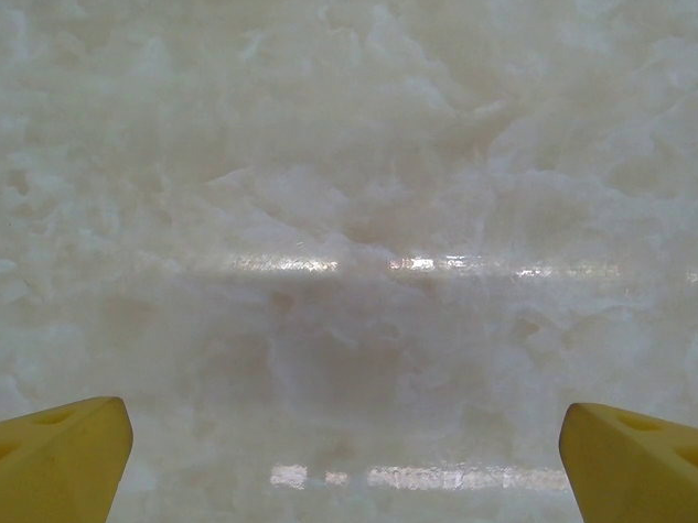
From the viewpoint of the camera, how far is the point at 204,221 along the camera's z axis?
0.21 m

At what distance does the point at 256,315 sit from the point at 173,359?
0.05 meters

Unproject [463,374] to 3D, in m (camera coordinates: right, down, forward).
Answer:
(0.057, 0.057, 0.216)

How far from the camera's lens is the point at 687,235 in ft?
0.69

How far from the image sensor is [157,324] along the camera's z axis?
0.22 meters

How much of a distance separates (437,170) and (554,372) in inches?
4.56

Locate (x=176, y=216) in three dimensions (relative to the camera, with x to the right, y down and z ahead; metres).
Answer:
(-0.086, -0.023, 0.215)

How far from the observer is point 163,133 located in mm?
213

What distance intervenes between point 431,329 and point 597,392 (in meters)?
0.09

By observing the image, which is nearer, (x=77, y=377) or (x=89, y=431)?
(x=89, y=431)

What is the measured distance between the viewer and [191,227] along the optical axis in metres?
0.21

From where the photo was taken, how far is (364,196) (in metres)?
0.21

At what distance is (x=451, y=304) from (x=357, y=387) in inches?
2.46

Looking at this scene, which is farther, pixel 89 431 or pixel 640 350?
pixel 640 350

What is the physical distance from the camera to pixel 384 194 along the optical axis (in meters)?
0.21

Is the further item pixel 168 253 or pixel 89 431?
pixel 168 253

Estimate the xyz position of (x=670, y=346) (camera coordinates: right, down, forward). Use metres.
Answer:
(0.158, 0.042, 0.213)

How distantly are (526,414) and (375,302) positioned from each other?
0.310 feet

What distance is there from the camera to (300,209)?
0.21 meters

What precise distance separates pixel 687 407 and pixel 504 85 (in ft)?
0.60

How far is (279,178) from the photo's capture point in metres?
0.21
